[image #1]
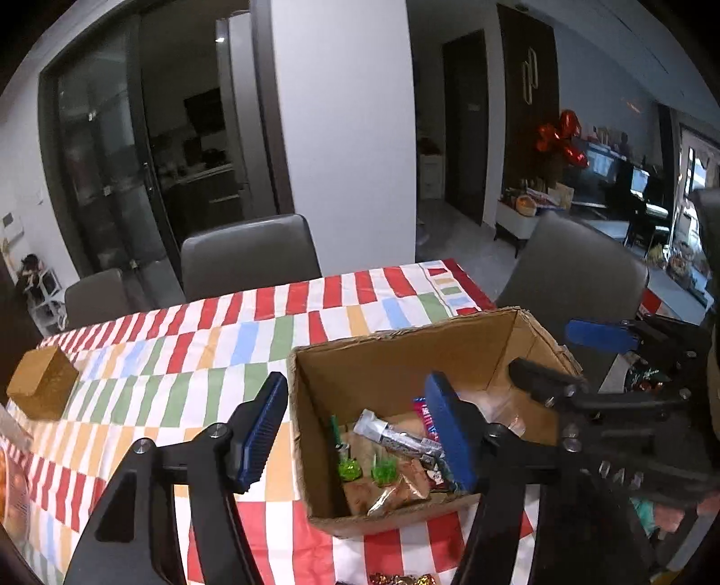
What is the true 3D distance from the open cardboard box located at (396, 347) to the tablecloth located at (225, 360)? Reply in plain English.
They're about 31.9 cm apart.
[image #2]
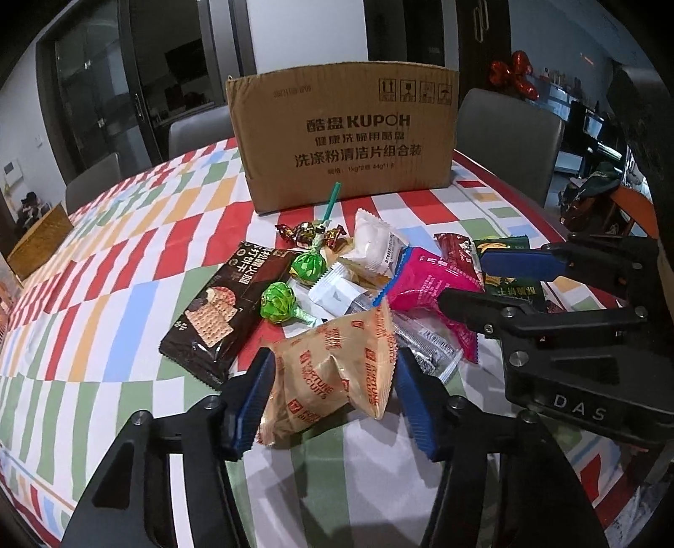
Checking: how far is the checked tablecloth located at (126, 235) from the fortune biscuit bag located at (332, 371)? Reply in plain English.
Estimated: 39.0 cm.
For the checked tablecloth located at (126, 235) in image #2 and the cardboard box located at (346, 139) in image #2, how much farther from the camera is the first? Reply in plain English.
Looks like 7.8 cm.
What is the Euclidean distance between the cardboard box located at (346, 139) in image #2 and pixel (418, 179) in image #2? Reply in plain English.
Straight line: 9.9 cm.
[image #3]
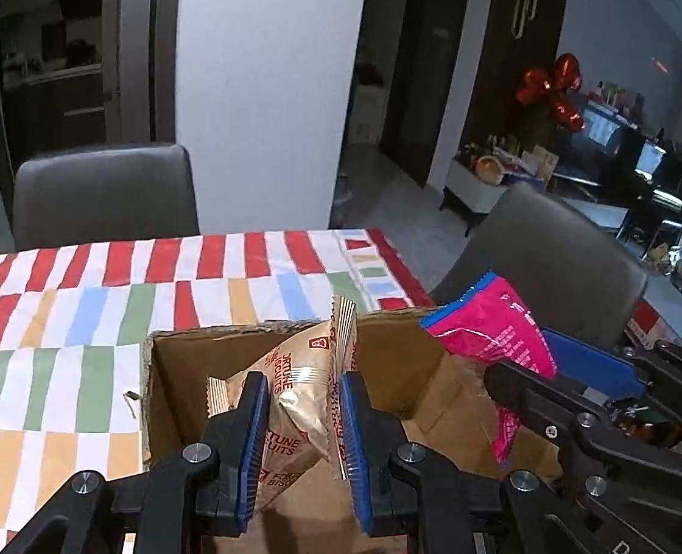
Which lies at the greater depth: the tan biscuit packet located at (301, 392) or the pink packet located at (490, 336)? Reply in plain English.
The pink packet is the more distant one.
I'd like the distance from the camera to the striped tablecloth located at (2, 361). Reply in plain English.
The camera is 29.7 cm from the striped tablecloth located at (2, 361).
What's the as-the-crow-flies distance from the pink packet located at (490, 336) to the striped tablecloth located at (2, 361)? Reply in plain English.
Approximately 48.6 cm.
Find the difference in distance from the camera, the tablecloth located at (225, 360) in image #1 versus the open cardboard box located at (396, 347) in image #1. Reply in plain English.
18.0 cm.
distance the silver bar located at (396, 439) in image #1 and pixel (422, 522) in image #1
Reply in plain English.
About 10.3 cm.
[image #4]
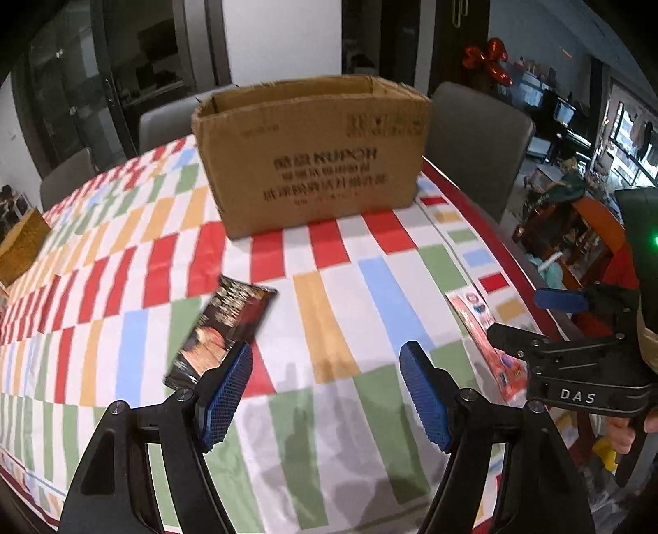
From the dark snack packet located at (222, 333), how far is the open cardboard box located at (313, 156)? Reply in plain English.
Just about 18.0 cm.
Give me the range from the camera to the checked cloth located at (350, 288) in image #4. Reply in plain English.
24.2 cm, roughly.
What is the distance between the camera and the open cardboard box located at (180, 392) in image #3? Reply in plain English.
Maybe 24.0 cm.
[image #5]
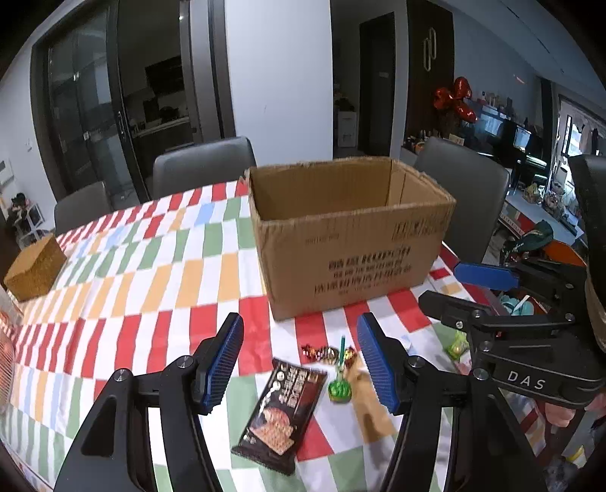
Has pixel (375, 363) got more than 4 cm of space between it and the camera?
yes
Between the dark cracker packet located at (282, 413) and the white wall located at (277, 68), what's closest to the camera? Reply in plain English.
The dark cracker packet is closer to the camera.
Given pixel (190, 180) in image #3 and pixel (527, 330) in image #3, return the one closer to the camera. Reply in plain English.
It's pixel (527, 330) in image #3.
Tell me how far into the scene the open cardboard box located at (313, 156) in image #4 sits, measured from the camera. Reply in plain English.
Somewhere near 22.0 cm.
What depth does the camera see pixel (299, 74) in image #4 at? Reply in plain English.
102.6 cm from the camera.
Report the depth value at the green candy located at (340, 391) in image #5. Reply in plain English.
That's 20.4 cm.
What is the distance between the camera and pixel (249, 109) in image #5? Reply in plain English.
Somewhere near 112.0 cm.
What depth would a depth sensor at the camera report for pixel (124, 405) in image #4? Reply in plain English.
Maybe 6.2 cm.
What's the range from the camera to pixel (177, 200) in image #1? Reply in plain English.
About 269.7 cm from the camera.
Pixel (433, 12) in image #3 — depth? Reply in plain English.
243.8 cm from the camera.
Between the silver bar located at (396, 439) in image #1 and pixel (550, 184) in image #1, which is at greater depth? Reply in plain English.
Pixel (550, 184) in image #1, it's more distant.
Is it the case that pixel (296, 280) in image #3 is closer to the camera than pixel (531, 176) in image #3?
yes
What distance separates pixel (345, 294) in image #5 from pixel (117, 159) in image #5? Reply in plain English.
Somewhere around 176.7 cm.
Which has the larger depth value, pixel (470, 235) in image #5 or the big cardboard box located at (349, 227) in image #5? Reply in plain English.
Pixel (470, 235) in image #5 is deeper.
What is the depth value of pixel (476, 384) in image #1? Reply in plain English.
Depth: 31.9 cm.
